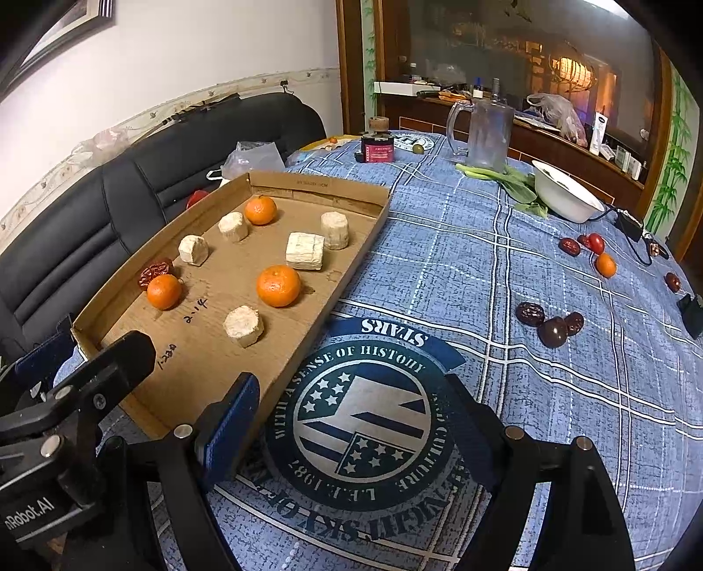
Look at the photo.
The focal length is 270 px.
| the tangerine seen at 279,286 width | 1.4 in. |
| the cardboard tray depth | 6.7 in. |
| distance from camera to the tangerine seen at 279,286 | 7.8 in. |
